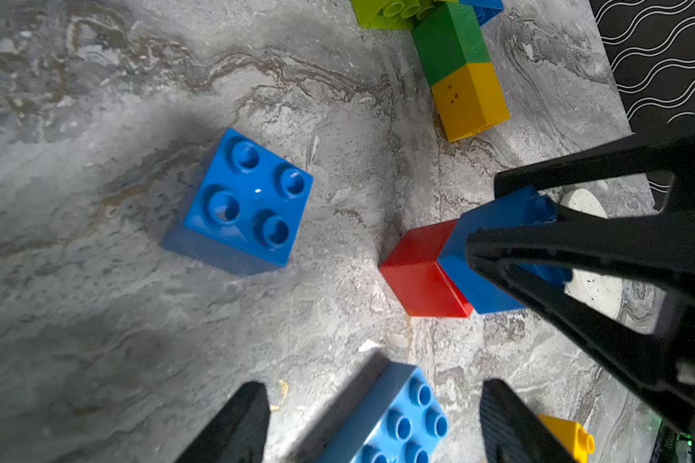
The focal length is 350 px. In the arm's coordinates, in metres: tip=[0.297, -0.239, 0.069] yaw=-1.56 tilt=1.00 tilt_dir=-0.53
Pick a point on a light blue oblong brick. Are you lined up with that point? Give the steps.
Light blue oblong brick: pixel (372, 455)
Where the gripper would land if it went straight down: (284, 381)
Gap right in the picture ≈ 0.028 m
Gap up in the picture ≈ -0.024 m
Picture right, in the arm's axes = (cos(yaw), sin(yaw)) = (cos(-1.56), sin(-1.56)) = (0.011, -1.000)
Picture up, in the arm's axes = (-sin(yaw), cos(yaw)) = (1.000, 0.011)
Move = gap right · picture right + gap up · picture up = 0.028 · (0.011, -1.000) + (-0.024) · (1.000, 0.011) = (-0.024, -0.028) m
Target = tip + move = (0.297, -0.239) + (-0.024, -0.028) = (0.273, -0.267) m
Length of the move = √((-0.024)² + (-0.028)²) = 0.037 m
Lined up (within 0.02 m)? 0.037 ≥ 0.02, so no
